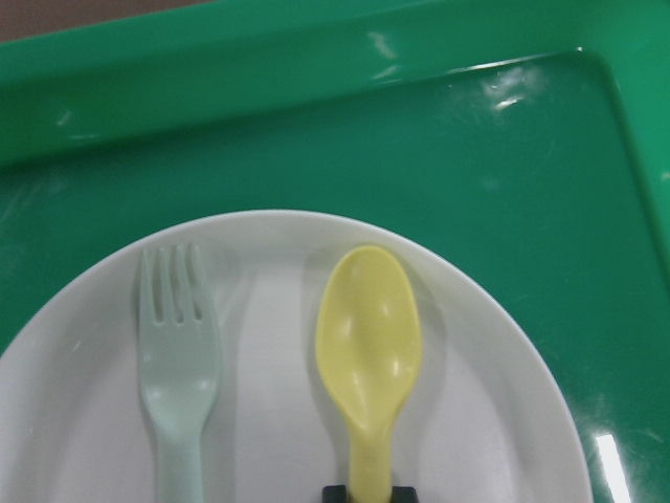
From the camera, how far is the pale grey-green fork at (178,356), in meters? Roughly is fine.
0.15m
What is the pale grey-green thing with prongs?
A fork
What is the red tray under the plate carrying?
The tray is green, not red; it carries a plate with utensils
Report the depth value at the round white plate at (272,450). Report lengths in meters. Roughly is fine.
0.16m
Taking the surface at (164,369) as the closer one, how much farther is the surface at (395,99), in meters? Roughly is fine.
0.03m
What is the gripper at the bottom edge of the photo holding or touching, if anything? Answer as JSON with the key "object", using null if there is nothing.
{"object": "yellow spoon"}
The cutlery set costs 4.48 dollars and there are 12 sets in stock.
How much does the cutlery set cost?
4.48 dollars
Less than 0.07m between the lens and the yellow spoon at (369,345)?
no
